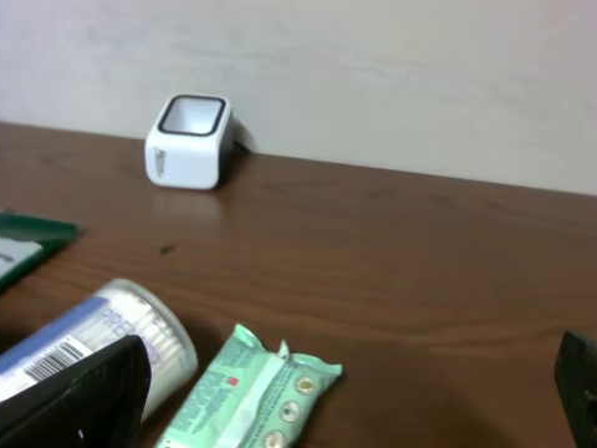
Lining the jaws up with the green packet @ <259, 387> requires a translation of 5.3cm to the left and 12.1cm down.
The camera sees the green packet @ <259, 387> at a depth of 24.3cm.
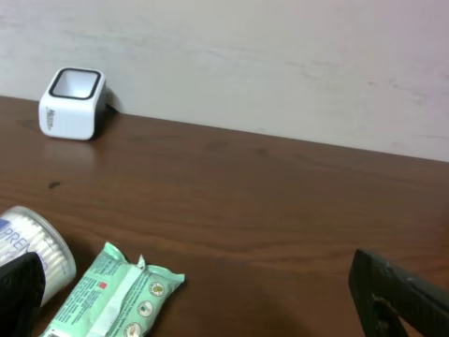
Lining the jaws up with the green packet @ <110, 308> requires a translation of 6.2cm to the left and 12.1cm down.
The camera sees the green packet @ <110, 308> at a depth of 22.9cm.
